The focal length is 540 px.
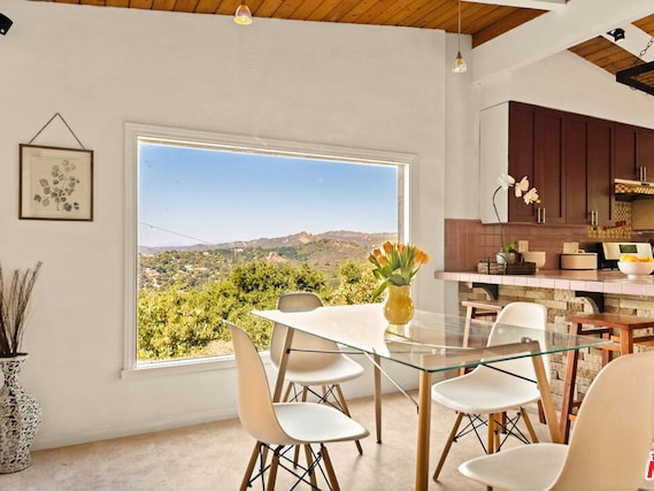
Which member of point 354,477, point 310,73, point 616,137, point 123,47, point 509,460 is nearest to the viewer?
point 509,460

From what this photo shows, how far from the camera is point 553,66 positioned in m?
5.08

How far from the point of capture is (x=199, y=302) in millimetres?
3960

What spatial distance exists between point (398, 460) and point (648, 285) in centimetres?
172

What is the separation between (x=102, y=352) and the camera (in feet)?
11.5

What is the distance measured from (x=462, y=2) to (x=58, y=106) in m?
3.04

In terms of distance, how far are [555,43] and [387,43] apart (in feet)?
4.32

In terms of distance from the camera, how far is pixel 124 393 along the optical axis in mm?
3541

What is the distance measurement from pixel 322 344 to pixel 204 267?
1.16 metres

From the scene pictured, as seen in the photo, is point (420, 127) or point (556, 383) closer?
point (556, 383)

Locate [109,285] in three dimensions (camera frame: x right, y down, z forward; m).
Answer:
(-1.40, 0.26, 3.53)

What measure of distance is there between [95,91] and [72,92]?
0.14m

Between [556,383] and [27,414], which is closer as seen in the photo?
[27,414]

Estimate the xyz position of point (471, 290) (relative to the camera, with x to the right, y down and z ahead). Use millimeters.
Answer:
(1261, 390, 4720)

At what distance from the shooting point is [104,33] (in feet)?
11.5

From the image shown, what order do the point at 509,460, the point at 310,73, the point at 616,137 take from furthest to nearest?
1. the point at 616,137
2. the point at 310,73
3. the point at 509,460

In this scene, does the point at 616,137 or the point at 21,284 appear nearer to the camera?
the point at 21,284

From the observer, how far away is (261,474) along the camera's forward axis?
2.24 m

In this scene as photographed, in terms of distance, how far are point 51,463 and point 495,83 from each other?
4.45 metres

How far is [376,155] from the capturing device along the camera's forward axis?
448 cm

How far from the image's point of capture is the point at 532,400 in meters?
2.56

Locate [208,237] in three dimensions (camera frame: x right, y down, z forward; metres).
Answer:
(-0.87, -0.06, 3.99)

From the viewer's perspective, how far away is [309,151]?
422 centimetres
